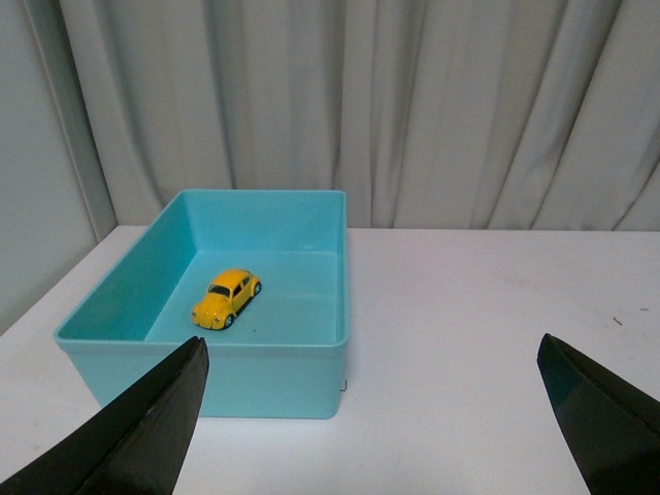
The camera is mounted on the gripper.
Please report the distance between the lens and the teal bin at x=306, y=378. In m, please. Approximately 0.335 metres.
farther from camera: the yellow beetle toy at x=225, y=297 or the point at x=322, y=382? The yellow beetle toy at x=225, y=297, I'd say.
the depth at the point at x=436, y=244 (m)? 0.674 metres.
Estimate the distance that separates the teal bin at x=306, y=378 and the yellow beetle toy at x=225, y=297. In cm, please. Roughly 16.6 centimetres.
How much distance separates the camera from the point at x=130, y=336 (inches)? 16.8 inches from the camera.
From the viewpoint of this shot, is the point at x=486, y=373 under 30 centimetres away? no
